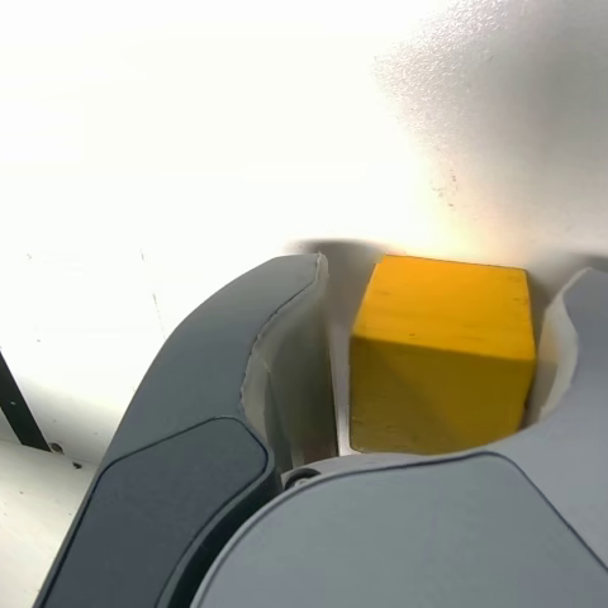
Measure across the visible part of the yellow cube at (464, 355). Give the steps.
True span ≈ 4.0 cm
Edges: (350, 355), (535, 355)
Span in the image = 535 − 350 = 185 px
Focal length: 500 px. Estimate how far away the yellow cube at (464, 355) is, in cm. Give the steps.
Distance = focal length × true span ÷ span in the image = 500 × 4.0 ÷ 185 = 10.8 cm
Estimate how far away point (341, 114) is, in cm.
12.5
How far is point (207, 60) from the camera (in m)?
0.127
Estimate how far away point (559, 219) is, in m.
0.124
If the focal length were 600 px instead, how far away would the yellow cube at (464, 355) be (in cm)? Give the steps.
Distance = focal length × true span ÷ span in the image = 600 × 4.0 ÷ 185 = 13.0 cm
